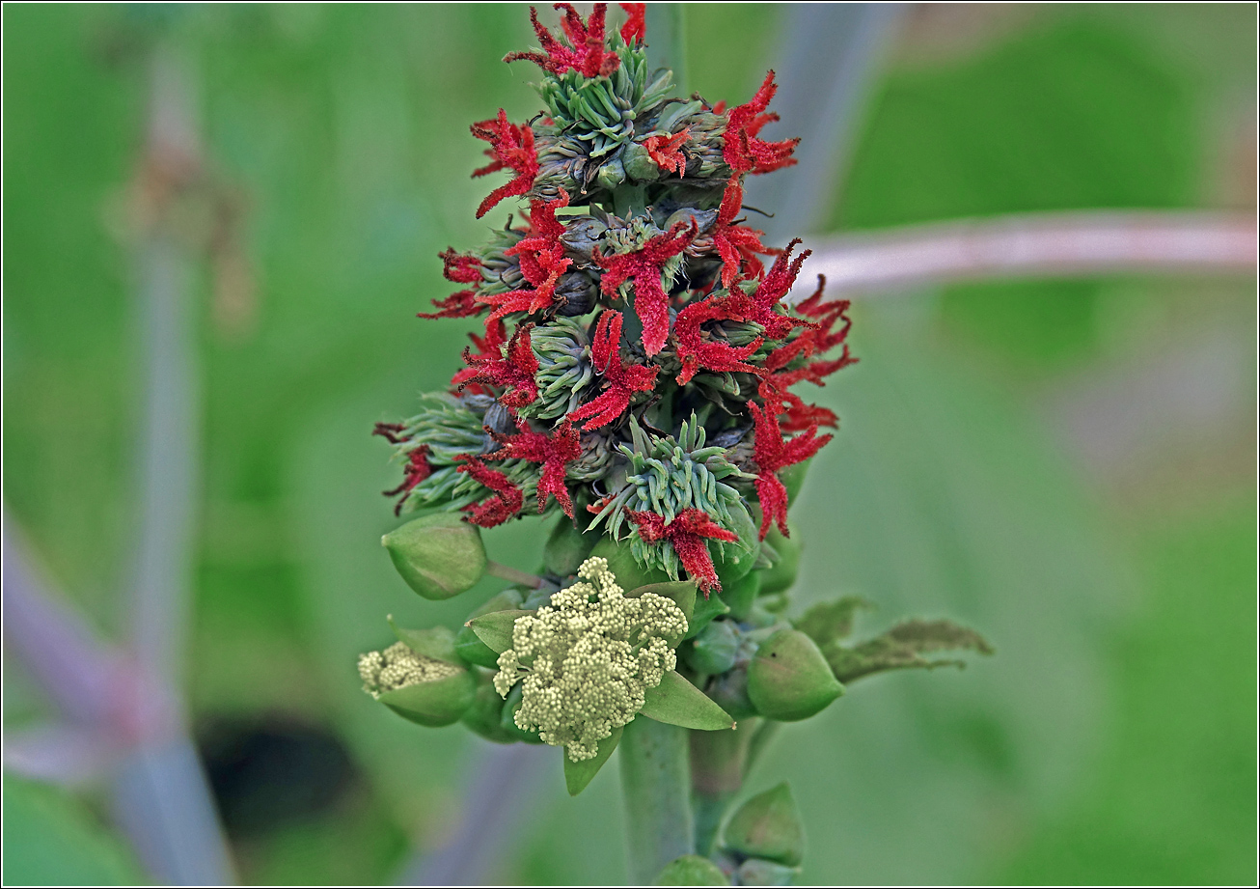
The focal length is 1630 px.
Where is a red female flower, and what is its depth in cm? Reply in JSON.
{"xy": [777, 460], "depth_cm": 14.2}
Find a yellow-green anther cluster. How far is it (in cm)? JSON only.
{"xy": [588, 658], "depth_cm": 13.6}
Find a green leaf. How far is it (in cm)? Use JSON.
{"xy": [905, 650], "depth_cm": 15.2}
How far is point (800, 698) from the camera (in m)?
0.14
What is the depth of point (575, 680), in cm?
13.6
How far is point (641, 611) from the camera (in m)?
0.14
